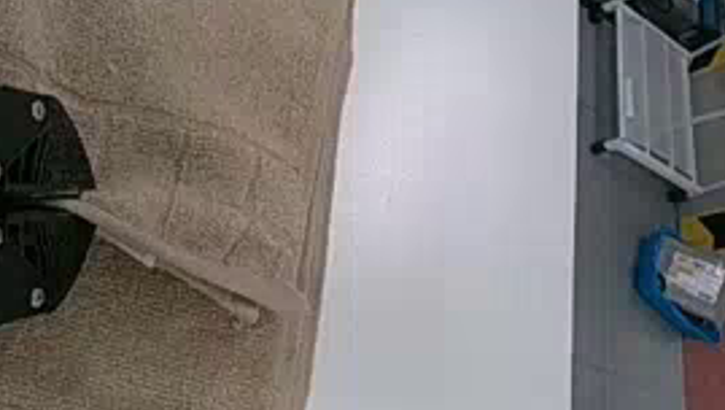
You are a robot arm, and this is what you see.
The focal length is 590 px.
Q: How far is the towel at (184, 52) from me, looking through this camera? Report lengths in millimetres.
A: Its depth is about 223 mm.
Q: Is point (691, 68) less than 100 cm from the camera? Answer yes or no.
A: no
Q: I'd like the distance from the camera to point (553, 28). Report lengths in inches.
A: It's 16.1 in away.
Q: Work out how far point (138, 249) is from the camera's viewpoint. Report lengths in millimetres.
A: The depth is 184 mm.
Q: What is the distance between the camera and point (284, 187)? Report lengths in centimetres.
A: Around 23.6 cm.
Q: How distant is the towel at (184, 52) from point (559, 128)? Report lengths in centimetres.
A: Somewhere around 25.0 cm.
